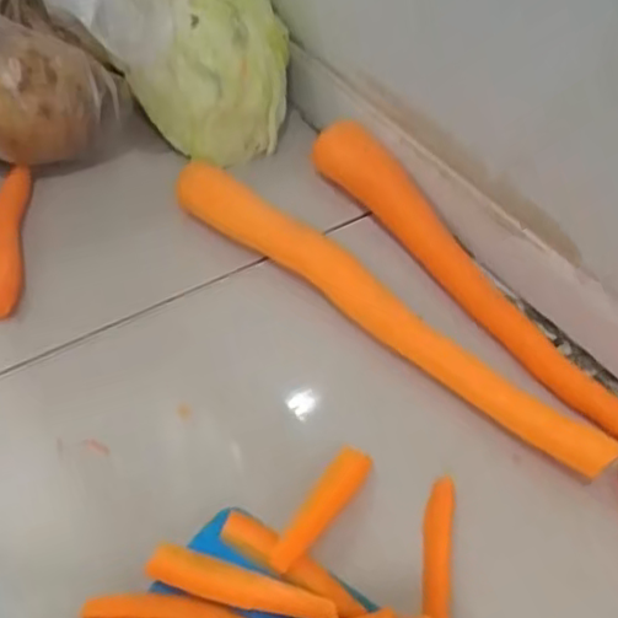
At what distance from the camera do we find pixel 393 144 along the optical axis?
0.332 metres

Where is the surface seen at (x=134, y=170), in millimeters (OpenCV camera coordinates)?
(-80, -63, 351)

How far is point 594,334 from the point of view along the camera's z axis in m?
0.280

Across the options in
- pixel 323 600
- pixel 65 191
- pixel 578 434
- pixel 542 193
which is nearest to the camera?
pixel 323 600

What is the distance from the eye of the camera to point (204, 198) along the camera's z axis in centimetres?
31.7

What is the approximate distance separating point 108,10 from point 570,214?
18.9 centimetres

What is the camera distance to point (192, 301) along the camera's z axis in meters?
0.300

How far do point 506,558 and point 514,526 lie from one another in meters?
0.011

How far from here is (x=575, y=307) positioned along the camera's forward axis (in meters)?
0.283

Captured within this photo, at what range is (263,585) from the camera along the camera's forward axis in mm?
211

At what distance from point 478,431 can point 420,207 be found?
0.091 metres

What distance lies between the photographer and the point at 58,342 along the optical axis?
0.285 meters

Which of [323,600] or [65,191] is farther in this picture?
[65,191]

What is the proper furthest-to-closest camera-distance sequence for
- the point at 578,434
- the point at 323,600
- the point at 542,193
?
the point at 542,193 > the point at 578,434 > the point at 323,600

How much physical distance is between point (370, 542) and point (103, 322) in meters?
0.130

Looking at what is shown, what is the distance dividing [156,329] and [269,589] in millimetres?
118

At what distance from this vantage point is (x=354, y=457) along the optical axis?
248 millimetres

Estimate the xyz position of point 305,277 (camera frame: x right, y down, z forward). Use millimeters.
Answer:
(-1, -12, 301)

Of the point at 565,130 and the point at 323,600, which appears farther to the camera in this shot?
the point at 565,130

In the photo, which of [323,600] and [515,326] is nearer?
[323,600]

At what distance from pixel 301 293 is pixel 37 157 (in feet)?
0.446

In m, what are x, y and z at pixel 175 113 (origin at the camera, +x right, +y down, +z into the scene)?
(-0.060, -0.087, 0.343)

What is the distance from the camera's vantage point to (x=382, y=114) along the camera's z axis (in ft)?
1.086
